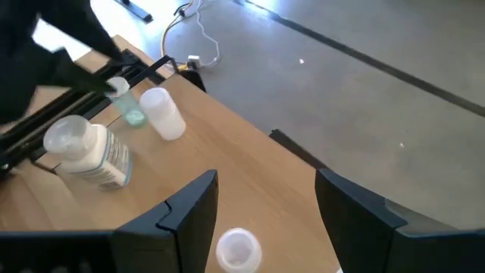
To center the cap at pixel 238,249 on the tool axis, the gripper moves 1.7 centimeters to the left and 8.2 centimeters down.
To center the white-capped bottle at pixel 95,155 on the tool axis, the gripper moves 15.2 centimeters to the left and 4.0 centimeters down.
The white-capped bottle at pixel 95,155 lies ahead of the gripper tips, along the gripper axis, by 11.0 centimeters.
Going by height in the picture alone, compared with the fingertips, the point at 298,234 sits lower.
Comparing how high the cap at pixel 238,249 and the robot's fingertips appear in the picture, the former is lower.
